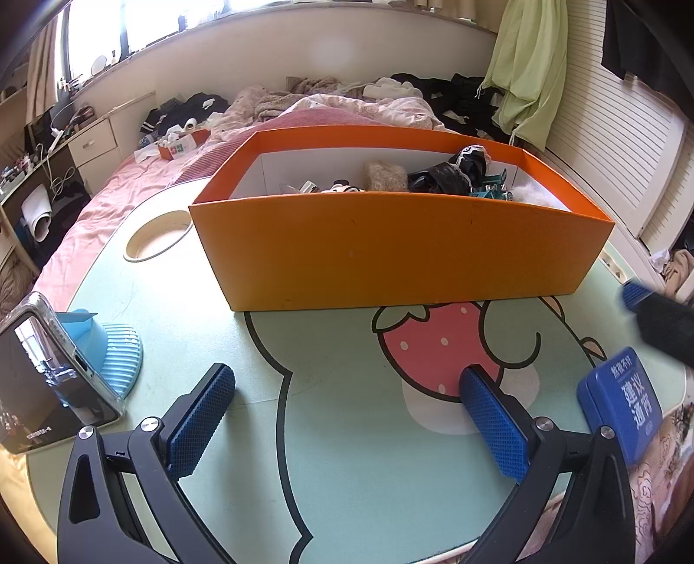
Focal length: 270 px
[request] Point <455, 180> from the table @ <329, 434>, distance? [metres]
[reply] approximately 0.185 m
[request] In this picture, how far from the camera is the table @ <329, 434>? [metres]
[reply] approximately 0.097 m
[request] What's the depth of point <455, 180> in this frame? [metres]
[reply] approximately 0.176 m
[request] What is the distance between the camera and point <212, 284>? [metres]
[reply] approximately 0.154 m
[request] camera to point <334, 265> distance pls
[metres]
[reply] approximately 0.116 m
[request] Straight-line distance, point <412, 215> to point <286, 414>? [metres]
[reply] approximately 0.096 m
[request] From where the camera stands, is point <412, 215> or point <535, 191> closer?
[reply] point <412, 215>
[request] From the camera, how far is point <379, 233>? [metres]
[reply] approximately 0.105 m
